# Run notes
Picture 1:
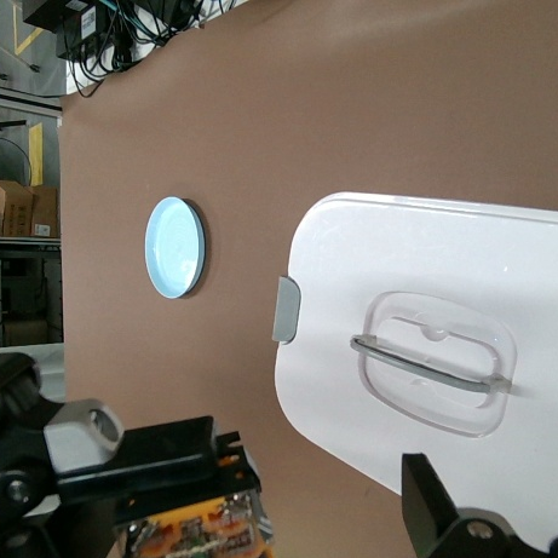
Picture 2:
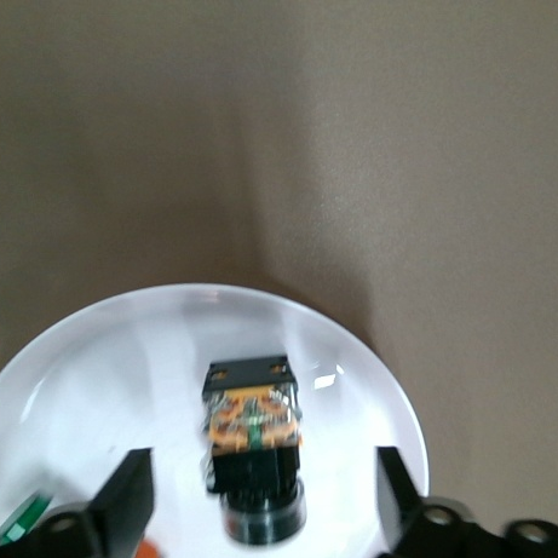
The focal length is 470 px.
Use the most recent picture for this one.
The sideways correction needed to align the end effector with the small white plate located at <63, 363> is 0.078 metres to the left.
